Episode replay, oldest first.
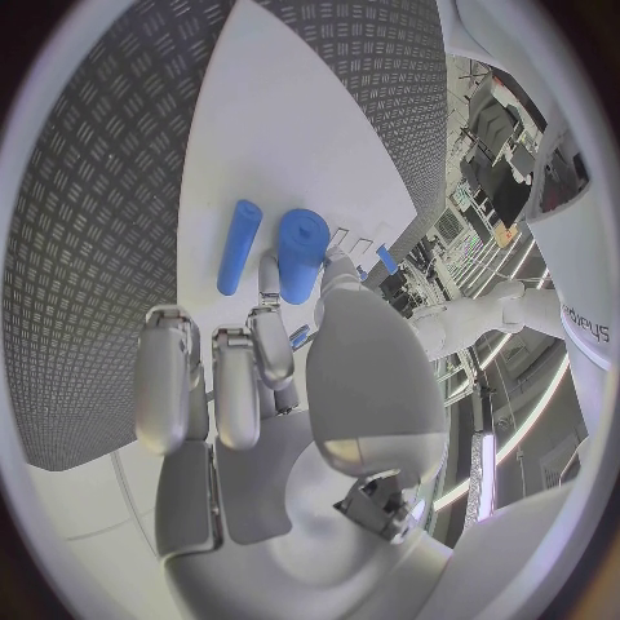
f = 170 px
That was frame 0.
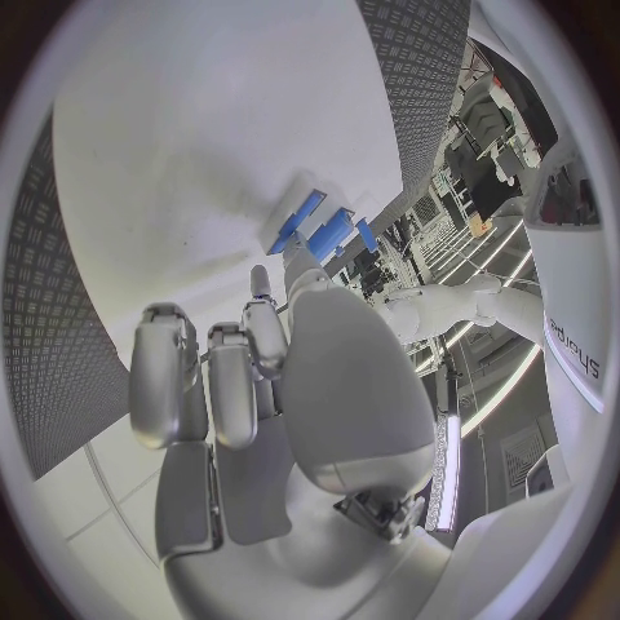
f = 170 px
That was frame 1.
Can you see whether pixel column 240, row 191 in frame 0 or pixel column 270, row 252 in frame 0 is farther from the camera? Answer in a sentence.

Of pixel column 240, row 191 in frame 0 and pixel column 270, row 252 in frame 0, the camera is farther from pixel column 270, row 252 in frame 0.

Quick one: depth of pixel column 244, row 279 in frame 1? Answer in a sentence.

The scene depth at pixel column 244, row 279 in frame 1 is 164 mm.

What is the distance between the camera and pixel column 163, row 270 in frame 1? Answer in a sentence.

The range from the camera to pixel column 163, row 270 in frame 1 is 77 mm.

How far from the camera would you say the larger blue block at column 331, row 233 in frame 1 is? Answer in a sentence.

The distance from the camera to the larger blue block at column 331, row 233 in frame 1 is 134 mm.

